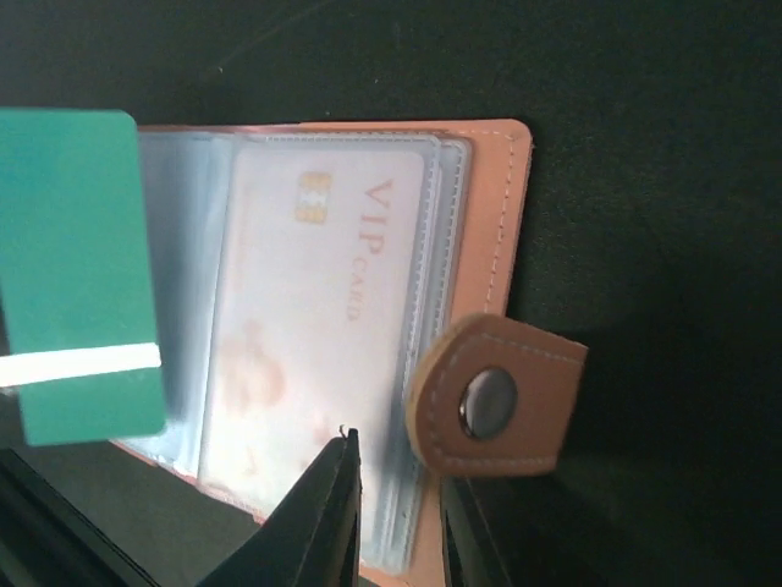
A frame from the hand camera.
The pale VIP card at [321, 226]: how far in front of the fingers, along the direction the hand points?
34 millimetres.
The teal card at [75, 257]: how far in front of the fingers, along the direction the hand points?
37 millimetres.
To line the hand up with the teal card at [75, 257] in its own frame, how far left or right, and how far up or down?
Left 81 millimetres, then up 29 millimetres.
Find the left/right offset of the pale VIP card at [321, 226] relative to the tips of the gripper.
Left 18 millimetres.
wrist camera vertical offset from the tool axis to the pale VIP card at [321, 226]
Up 38 millimetres.
